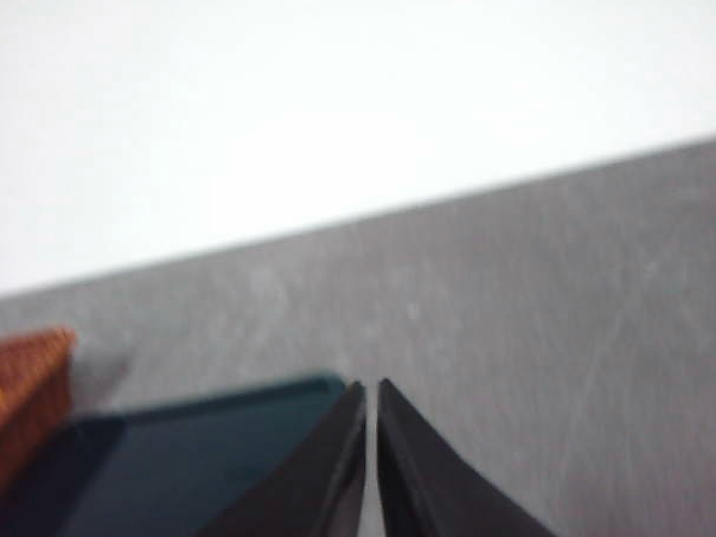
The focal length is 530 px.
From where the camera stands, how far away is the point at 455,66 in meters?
0.645

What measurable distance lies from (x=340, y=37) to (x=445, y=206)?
244 millimetres

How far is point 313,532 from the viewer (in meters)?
0.067

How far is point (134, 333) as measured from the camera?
610mm

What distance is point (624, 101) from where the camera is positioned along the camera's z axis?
0.645m

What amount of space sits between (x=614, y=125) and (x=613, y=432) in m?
0.470

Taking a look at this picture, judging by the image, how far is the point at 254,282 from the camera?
25.49 inches

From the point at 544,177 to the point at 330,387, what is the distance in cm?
43.8

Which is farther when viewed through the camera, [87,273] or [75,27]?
[87,273]

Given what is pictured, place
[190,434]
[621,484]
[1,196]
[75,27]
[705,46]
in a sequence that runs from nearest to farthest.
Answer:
[621,484] < [190,434] < [705,46] < [75,27] < [1,196]

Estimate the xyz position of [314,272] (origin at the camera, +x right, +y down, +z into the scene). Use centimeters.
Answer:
(-5.1, 0.4, 63.0)

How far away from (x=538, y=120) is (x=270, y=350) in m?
0.435

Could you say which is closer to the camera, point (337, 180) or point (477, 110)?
point (477, 110)

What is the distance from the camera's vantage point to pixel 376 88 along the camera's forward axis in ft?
2.180

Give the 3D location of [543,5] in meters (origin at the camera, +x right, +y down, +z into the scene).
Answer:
(0.211, -0.299, 0.607)

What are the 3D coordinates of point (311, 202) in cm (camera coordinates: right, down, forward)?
(-6.5, -9.2, 74.1)

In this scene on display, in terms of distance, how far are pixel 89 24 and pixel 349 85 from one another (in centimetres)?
32.4

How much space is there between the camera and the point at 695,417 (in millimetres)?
308

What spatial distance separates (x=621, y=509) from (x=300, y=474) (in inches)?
10.05

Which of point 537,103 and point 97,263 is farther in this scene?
point 97,263

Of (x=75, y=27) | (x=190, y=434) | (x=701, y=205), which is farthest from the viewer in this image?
(x=75, y=27)

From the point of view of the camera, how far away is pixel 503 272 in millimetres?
512

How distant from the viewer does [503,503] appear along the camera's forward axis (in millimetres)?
74
